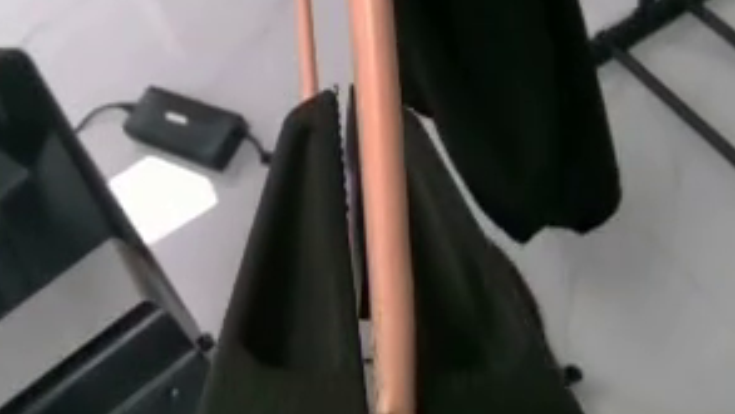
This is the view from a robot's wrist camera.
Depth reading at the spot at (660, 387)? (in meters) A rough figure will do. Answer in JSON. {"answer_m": 1.09}
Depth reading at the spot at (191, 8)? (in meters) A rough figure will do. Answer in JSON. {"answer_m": 1.53}
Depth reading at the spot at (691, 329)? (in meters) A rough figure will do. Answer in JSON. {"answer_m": 1.11}
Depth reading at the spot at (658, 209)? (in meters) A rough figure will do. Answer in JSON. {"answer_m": 1.19}
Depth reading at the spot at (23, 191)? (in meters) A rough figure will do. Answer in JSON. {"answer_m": 0.51}
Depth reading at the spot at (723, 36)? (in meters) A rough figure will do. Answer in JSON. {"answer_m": 1.29}
